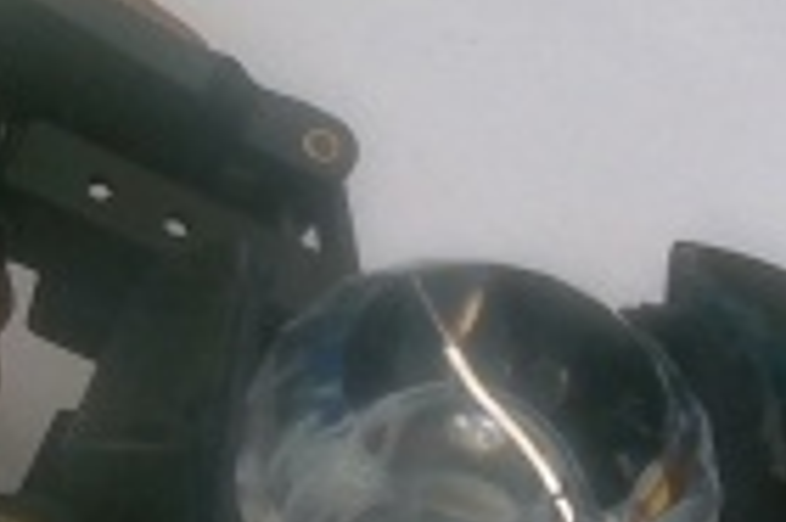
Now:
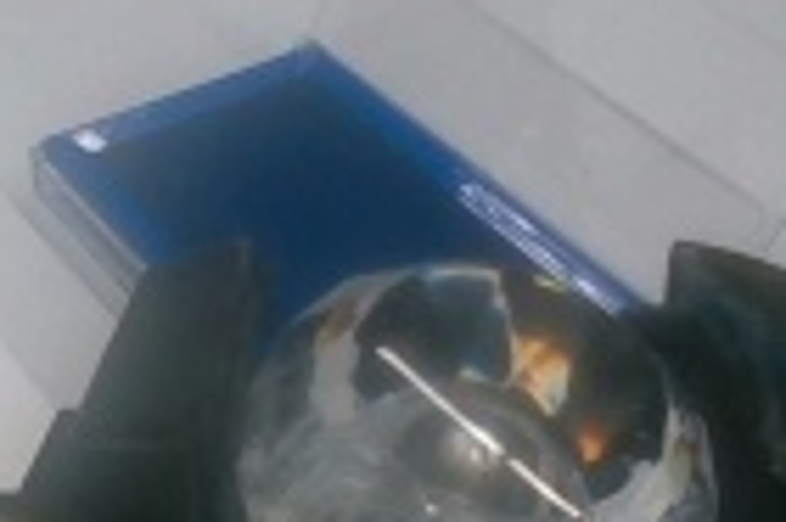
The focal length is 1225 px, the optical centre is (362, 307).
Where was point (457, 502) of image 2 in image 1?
moved
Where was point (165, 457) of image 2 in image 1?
on the gripper
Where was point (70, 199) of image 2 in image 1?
out of view
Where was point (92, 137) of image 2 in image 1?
out of view
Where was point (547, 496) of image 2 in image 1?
moved
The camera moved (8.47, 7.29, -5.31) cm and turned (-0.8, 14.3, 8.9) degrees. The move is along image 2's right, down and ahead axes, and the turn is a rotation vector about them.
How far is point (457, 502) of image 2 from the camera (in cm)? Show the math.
Match in image 1: it moved, so can't triangulate
Estimated depth ≈ 8.1 cm
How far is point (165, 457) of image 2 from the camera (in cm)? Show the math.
Match in image 1: it moves with the camera, so can't triangulate
Estimated depth ≈ 7.5 cm
